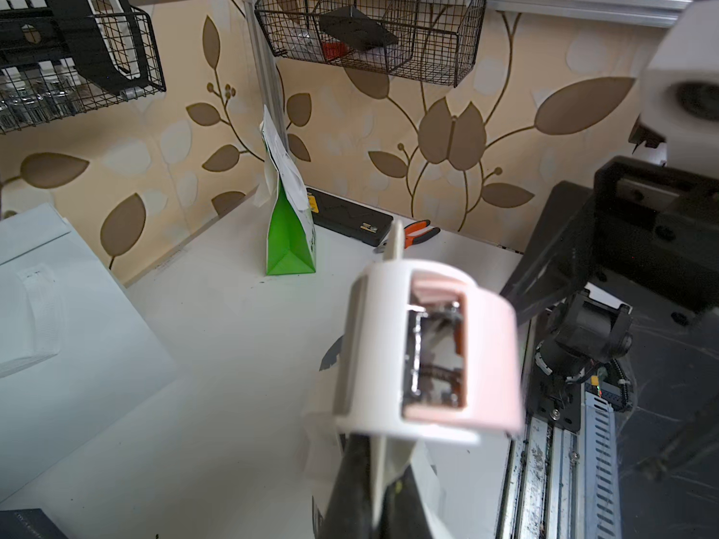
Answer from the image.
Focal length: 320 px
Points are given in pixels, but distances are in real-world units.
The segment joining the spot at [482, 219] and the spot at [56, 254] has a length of 75.5 centimeters.
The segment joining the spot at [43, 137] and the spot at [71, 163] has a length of 4.5 centimeters.
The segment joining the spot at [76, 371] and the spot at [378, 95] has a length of 68.7 centimeters.
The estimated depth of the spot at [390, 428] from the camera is 6.9 centimeters.
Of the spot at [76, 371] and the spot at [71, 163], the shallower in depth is the spot at [76, 371].
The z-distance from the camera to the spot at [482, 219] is 76.5 centimeters.
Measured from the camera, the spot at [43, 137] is 49.4 centimeters away.
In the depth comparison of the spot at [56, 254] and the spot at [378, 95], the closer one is the spot at [56, 254].
